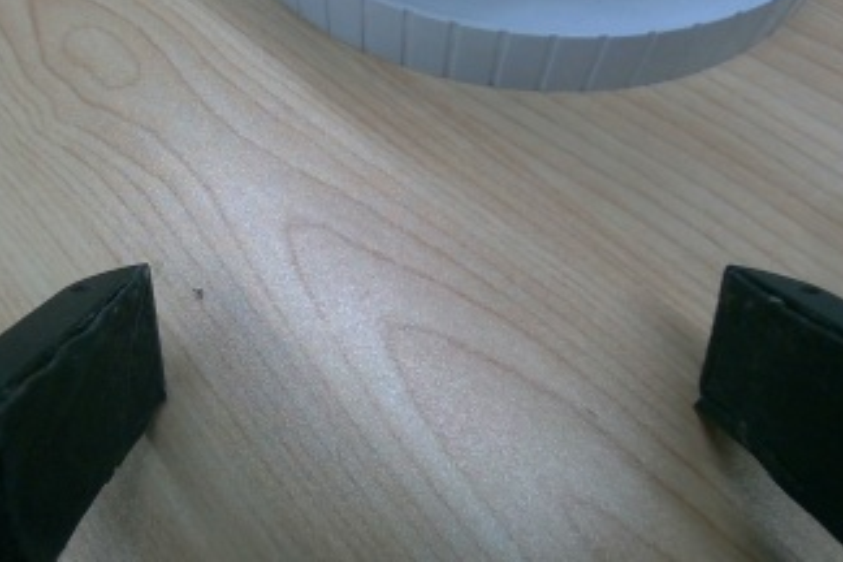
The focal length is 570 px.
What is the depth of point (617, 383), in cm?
9.6
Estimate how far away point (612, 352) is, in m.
0.099
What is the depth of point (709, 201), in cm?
11.3
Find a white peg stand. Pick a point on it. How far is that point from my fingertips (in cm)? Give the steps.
Where the fingertips would meet: pixel (426, 282), depth ≈ 11.2 cm
White peg stand: pixel (552, 14), depth ≈ 11.8 cm
Ahead = object depth − fingertip depth = 11.8 − 11.2 = 0.6 cm
Right of the fingertips ≈ 2.7 cm
Down from the fingertips ≈ -5.6 cm
Distance = √(ahead² + right² + down²) = √(0.6² + 2.7² + (-5.6)²) = 6.2 cm
